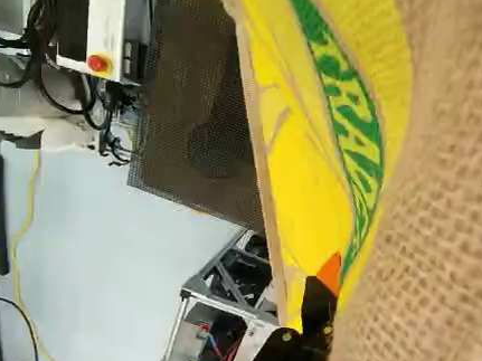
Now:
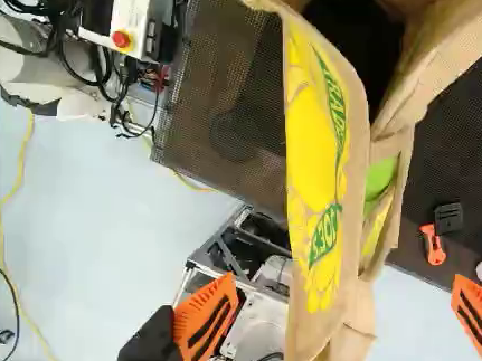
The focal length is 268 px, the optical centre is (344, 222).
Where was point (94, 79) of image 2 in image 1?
[79, 108]
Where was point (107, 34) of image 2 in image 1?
[84, 59]
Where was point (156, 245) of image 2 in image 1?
[164, 272]
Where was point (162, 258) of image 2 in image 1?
[171, 285]
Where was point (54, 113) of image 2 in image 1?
[38, 145]
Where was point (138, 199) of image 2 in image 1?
[143, 227]
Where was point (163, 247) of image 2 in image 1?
[171, 274]
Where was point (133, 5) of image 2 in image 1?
[107, 27]
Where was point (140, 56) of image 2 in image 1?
[119, 79]
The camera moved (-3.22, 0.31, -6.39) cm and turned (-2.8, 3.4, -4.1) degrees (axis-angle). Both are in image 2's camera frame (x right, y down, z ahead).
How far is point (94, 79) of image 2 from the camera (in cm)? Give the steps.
Match in image 1: (79, 108)
Lens distortion: too large to triangulate
Depth ≈ 58.3 cm
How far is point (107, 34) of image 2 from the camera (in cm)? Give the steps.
Match in image 1: (84, 59)
Lens distortion: too large to triangulate
Depth ≈ 50.9 cm
